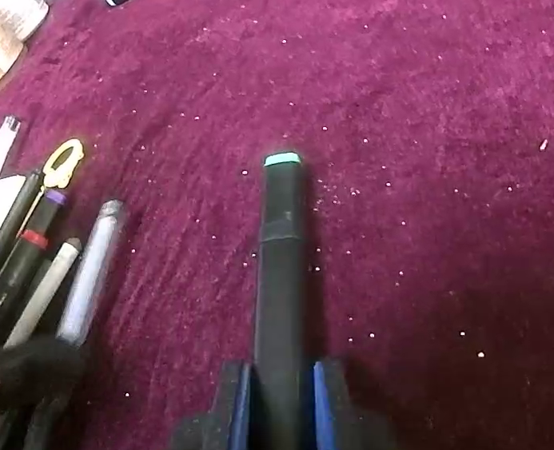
- Please tell me the depth of the surface at (146, 226) as seen from the camera. Round it.
- 19 centimeters
- Can you tell how far the surface at (65, 185) is from the camera? Round it.
- 23 centimeters
- Let me know the depth of the surface at (341, 288). Round it.
- 14 centimeters
- The surface at (528, 372): less than 20 centimeters from camera?
- yes
